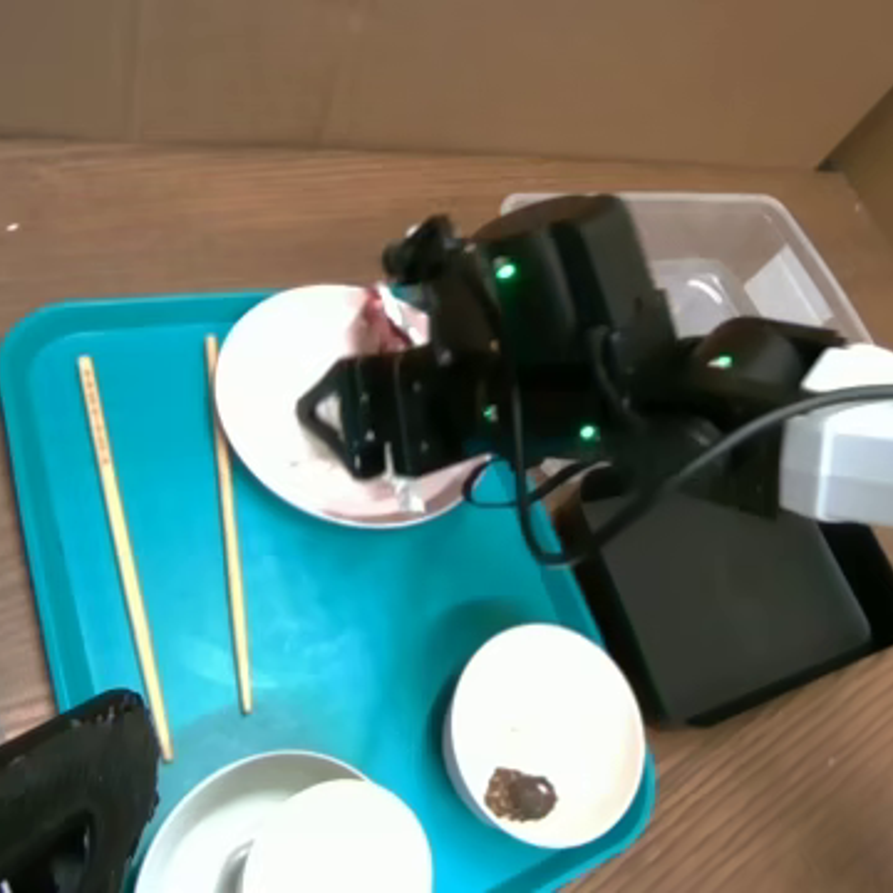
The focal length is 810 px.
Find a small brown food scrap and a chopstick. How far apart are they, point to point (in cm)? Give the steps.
Small brown food scrap: pixel (522, 797), depth ≈ 44.8 cm
Chopstick: pixel (85, 363), depth ≈ 47.6 cm
Difference in the image plane ≈ 35.7 cm
Depth difference = 47.6 - 44.8 = 2.8 cm
Total distance = √(difference in the image plane² + depth difference²) = √(35.7² + 2.8²) = 35.8 cm
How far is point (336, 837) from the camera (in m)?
0.336
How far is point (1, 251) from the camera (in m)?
0.498
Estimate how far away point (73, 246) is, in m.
0.521
